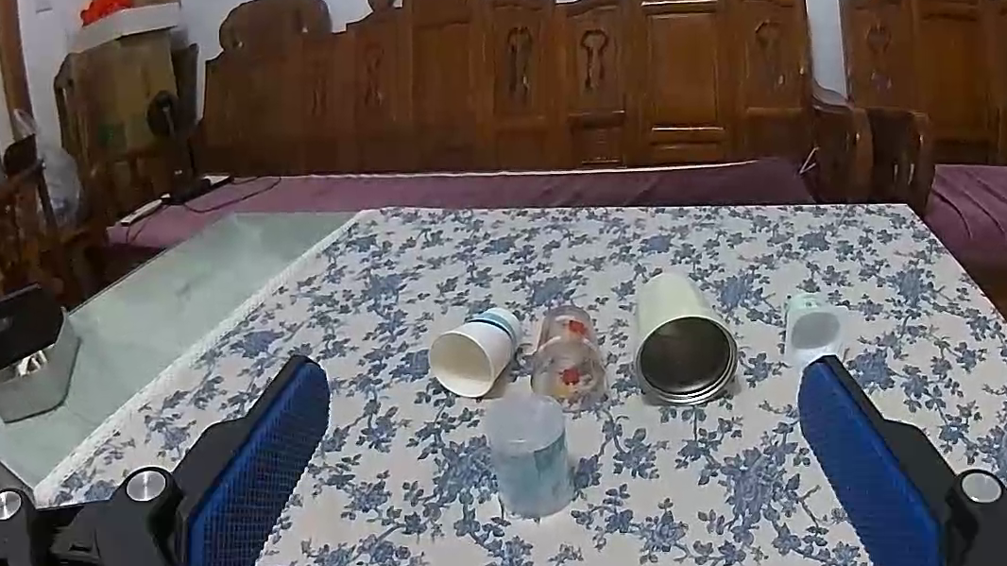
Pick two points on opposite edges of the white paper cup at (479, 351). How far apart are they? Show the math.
Physical size ≈ 6.2 cm
Edges: (448, 330), (503, 368)
Size in the image = √((503 - 448)² + (368 - 330)²) = 67 px
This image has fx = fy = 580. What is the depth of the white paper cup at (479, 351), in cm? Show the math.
Distance = focal length · physical size / size in the image = 580 · 6.2 / 67 = 53.7 cm
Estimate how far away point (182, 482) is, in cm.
6.8
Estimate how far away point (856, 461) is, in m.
0.09
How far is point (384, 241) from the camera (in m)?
0.92
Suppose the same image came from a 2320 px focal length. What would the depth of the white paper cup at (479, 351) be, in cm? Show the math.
Distance = focal length · physical size / size in the image = 2320 · 6.2 / 67 = 214.7 cm
